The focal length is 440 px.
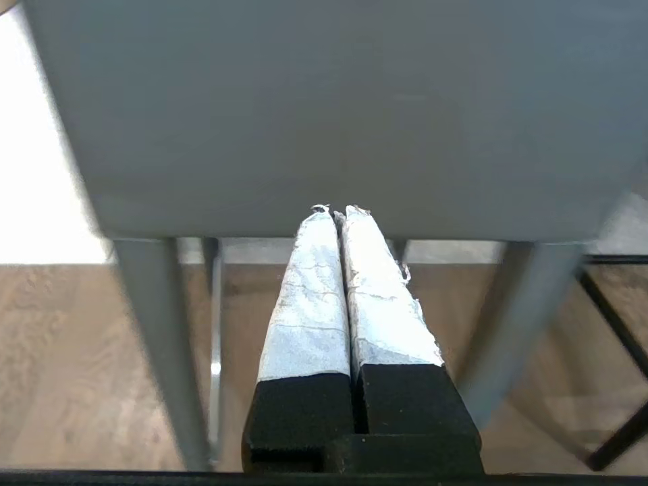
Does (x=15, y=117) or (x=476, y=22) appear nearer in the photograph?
(x=476, y=22)

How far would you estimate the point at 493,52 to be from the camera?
0.229 m

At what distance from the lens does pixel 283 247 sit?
3.471 ft

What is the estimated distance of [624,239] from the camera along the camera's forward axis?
118.5 centimetres

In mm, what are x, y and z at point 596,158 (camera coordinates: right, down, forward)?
(168, -52, 281)

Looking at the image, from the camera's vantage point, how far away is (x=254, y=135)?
25.3 centimetres

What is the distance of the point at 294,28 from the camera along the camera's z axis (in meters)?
0.214

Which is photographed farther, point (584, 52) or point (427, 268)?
point (427, 268)

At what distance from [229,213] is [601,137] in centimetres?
23.3

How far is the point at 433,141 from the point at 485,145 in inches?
1.27

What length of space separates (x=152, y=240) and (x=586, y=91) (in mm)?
285

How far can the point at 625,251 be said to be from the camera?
115.3 cm

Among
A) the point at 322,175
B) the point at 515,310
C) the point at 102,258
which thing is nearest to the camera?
the point at 322,175

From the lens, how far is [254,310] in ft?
3.006

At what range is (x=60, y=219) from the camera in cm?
106.7

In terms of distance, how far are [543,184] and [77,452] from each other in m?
0.770

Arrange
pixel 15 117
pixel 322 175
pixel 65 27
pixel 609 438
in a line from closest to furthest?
pixel 65 27, pixel 322 175, pixel 609 438, pixel 15 117

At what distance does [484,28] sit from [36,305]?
972mm

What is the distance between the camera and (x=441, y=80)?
0.238 metres

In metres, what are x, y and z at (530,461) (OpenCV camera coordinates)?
(0.346, 0.368, 0.747)

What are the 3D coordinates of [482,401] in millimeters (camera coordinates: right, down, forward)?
(177, 178, 497)

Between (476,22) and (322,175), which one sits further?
(322,175)

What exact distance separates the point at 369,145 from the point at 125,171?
0.490 ft
